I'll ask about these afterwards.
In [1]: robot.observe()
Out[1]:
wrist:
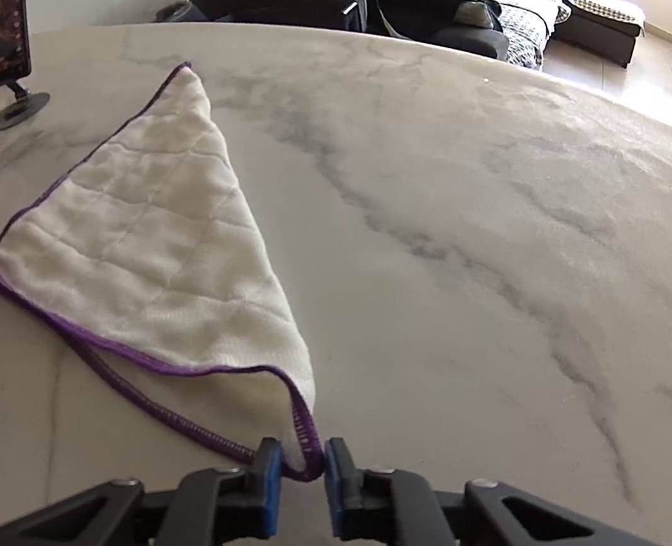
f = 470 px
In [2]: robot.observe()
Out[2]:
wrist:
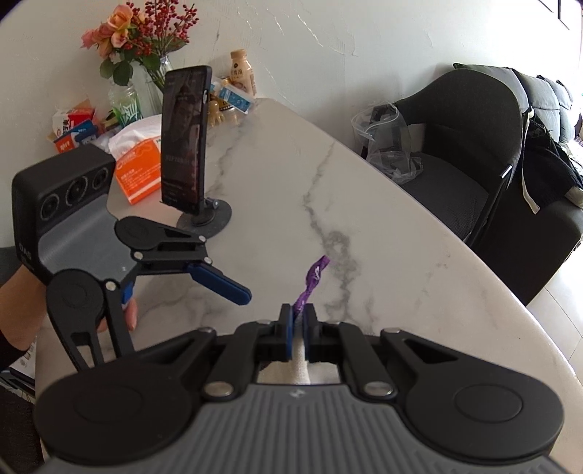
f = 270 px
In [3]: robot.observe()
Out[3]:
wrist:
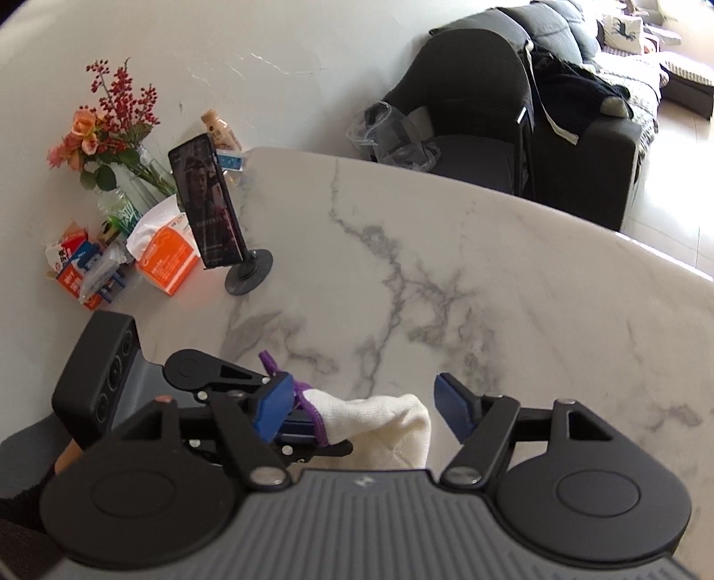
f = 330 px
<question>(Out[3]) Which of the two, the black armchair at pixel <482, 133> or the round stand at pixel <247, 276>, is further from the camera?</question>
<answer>The black armchair</answer>
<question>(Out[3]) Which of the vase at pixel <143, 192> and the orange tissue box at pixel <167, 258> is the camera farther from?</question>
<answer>The vase</answer>
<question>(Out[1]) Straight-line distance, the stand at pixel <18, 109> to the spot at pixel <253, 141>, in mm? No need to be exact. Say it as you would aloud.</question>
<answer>Two hundred thirty-one millimetres</answer>
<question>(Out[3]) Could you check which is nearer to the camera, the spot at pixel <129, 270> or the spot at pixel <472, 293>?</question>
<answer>The spot at pixel <472, 293></answer>
